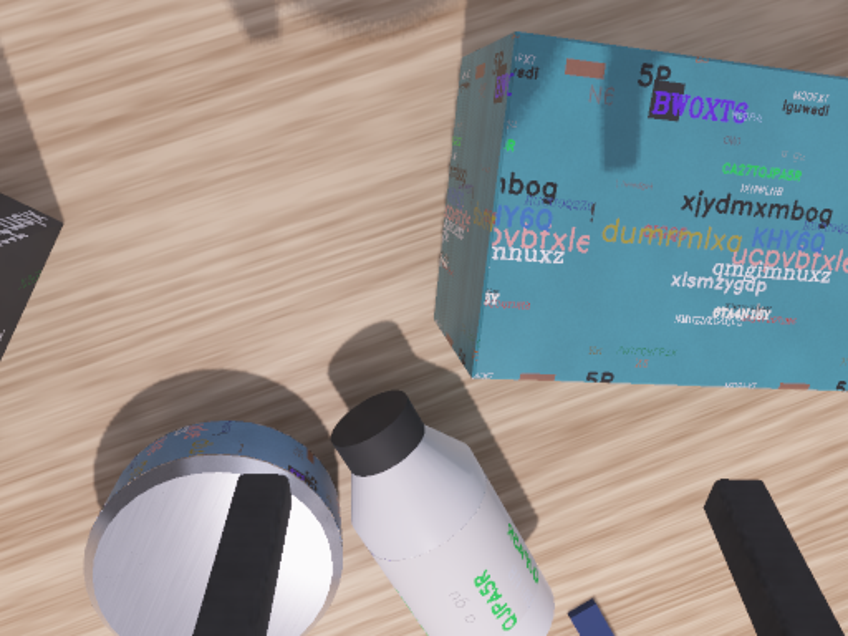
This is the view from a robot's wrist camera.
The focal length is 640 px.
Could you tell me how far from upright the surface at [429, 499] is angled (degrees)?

56°

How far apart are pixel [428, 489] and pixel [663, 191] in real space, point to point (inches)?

4.6 inches

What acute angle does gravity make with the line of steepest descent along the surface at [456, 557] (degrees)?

82°

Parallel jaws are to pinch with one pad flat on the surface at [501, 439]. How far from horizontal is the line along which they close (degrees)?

90°

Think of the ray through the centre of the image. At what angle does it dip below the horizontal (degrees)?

71°

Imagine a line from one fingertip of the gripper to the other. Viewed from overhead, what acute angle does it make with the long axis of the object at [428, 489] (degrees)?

61°

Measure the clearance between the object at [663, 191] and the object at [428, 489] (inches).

0.9 inches

